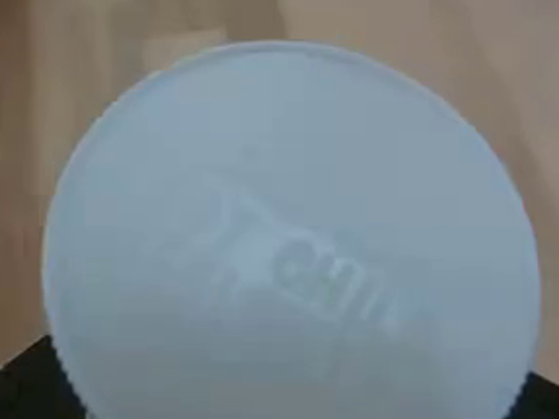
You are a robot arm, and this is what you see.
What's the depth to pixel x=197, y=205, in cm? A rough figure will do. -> The depth is 6 centimeters.
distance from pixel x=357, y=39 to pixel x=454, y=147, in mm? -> Somewhere around 281 millimeters.
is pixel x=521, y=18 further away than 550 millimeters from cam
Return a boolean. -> False
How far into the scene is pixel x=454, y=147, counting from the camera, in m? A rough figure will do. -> Somewhere near 0.07 meters.
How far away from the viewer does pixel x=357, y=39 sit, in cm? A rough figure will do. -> I'd say 34 centimeters.
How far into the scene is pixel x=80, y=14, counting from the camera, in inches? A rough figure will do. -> That's 13 inches.
